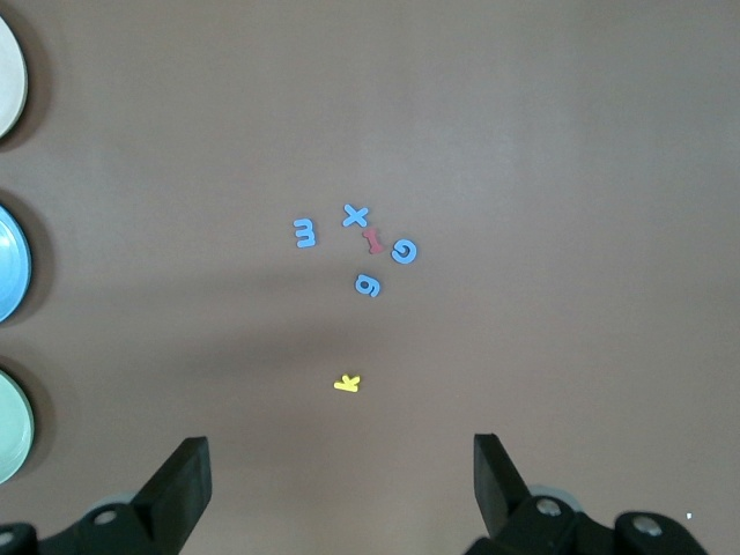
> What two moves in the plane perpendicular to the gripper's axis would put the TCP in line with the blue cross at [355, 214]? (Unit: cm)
You'd move 0.7 cm left and 9.5 cm up.
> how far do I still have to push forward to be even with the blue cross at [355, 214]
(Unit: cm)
It's 43.3 cm.
